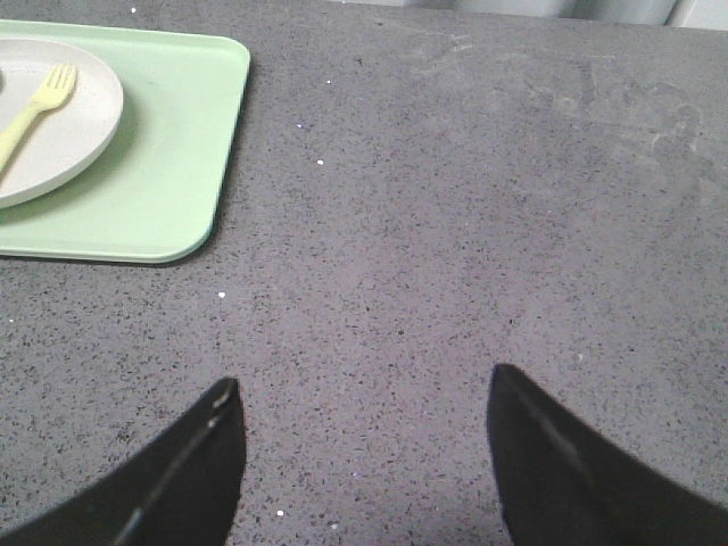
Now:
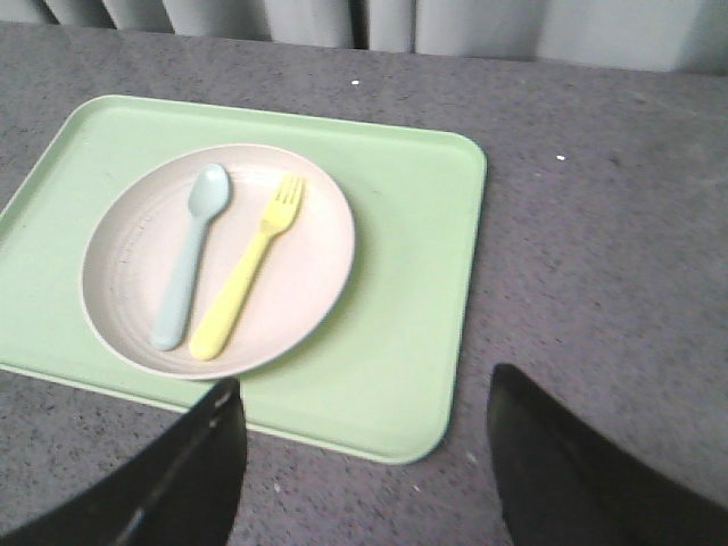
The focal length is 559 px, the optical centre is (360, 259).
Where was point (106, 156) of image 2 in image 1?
out of view
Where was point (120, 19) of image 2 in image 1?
out of view
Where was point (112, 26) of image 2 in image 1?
out of view
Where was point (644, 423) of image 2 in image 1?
[376, 219]
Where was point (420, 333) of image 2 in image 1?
[190, 176]
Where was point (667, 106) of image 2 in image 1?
[398, 27]
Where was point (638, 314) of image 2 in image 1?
[373, 153]
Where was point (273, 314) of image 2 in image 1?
[44, 172]
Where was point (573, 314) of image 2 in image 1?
[323, 157]
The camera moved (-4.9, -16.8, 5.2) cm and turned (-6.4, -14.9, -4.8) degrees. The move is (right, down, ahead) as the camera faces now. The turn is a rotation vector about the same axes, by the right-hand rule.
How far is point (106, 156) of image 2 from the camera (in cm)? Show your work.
Match in image 1: out of view, so can't triangulate
Depth by eye ≈ 50.5 cm
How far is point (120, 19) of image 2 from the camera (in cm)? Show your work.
Match in image 1: out of view, so can't triangulate
Depth by eye ≈ 61.2 cm
